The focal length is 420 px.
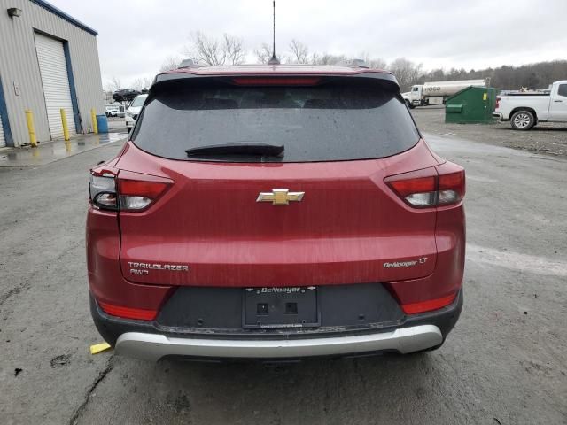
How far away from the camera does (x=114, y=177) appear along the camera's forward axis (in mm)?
1954

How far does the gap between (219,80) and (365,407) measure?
6.27 ft

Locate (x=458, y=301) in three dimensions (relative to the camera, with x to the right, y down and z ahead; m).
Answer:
(0.91, 0.46, 2.17)

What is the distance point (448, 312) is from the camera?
209 centimetres

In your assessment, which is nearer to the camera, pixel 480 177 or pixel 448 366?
pixel 448 366

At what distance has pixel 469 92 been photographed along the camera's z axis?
77.1 feet

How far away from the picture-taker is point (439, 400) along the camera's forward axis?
7.66 feet

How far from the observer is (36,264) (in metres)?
4.30

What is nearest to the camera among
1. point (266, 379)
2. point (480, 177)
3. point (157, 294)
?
point (157, 294)

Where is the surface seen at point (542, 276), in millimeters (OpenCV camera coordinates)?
(2440, 605, 3945)

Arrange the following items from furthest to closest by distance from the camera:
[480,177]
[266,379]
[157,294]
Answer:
[480,177] > [266,379] > [157,294]

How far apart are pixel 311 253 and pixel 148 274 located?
75 cm

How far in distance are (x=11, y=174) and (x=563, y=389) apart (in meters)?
11.0

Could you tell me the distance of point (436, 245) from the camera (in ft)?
6.54

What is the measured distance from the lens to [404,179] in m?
1.95

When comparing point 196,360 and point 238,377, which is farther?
point 238,377

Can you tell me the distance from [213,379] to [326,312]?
1007 millimetres

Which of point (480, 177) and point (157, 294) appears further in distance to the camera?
point (480, 177)

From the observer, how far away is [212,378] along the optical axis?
2.54 metres

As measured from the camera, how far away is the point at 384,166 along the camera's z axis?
196cm

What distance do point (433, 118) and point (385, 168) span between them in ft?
109

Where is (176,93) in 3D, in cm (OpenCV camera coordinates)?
(-56, -63, 221)

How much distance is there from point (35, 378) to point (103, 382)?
16.6 inches
